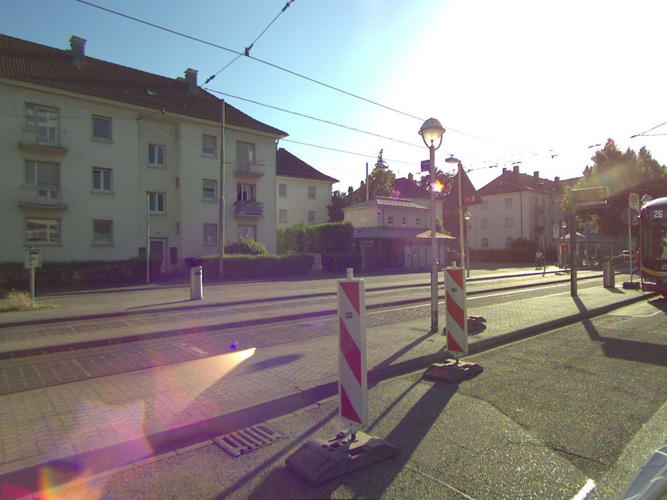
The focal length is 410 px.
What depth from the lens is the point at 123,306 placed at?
11.8 m

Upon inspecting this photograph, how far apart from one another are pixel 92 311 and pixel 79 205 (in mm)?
14970

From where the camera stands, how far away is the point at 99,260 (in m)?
20.1

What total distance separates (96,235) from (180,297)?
12.7m

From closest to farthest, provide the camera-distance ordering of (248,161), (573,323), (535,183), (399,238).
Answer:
(573,323) → (248,161) → (399,238) → (535,183)

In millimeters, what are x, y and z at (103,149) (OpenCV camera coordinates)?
(-13163, -5550, 23724)

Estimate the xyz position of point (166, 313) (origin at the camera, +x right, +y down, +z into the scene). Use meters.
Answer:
(-4.48, 1.65, 11.15)

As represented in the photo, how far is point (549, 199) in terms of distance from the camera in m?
64.0

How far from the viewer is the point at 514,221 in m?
61.9

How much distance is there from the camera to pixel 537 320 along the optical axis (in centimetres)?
808

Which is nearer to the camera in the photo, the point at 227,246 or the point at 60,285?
the point at 60,285

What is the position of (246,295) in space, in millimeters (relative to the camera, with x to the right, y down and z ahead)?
(-3018, 1516, 14448)

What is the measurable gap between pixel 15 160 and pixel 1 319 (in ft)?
50.5

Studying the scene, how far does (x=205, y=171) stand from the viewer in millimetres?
27714

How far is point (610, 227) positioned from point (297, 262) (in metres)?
41.2

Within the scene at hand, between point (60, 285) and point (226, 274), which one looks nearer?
point (60, 285)

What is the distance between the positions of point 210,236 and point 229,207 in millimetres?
2394

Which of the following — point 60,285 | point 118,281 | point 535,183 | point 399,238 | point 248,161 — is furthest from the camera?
point 535,183

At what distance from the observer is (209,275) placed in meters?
24.0

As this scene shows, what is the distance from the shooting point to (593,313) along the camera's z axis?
984 centimetres

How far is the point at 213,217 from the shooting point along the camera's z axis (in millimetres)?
28023

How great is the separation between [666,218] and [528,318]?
7956 millimetres

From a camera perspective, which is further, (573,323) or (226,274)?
(226,274)
